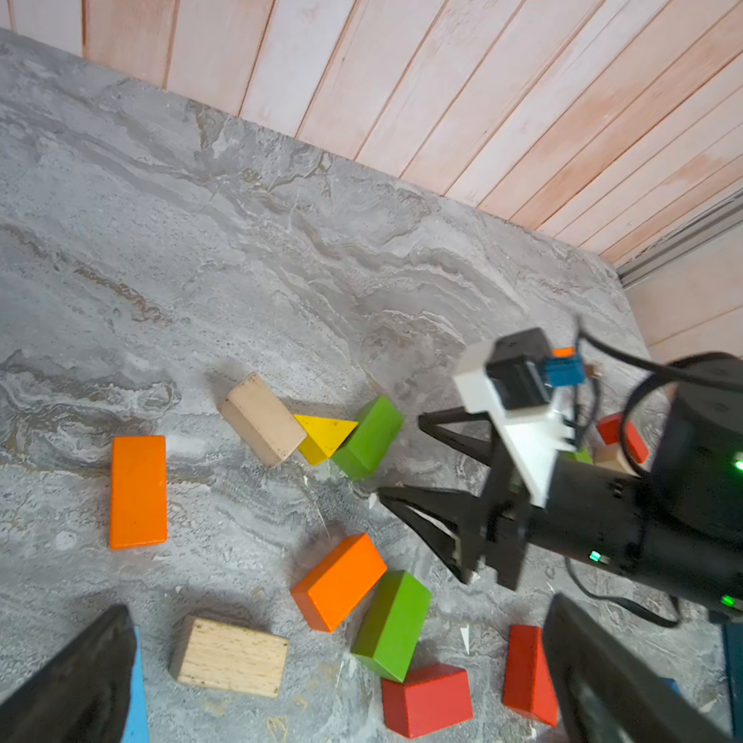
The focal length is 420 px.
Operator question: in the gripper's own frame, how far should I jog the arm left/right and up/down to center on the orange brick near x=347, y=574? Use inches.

0.2 inches to the right, 5.8 inches down.

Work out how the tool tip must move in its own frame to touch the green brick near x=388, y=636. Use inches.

1.3 inches to the right, 7.2 inches down, 4.5 inches forward.

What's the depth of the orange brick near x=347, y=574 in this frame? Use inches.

11.0 inches.

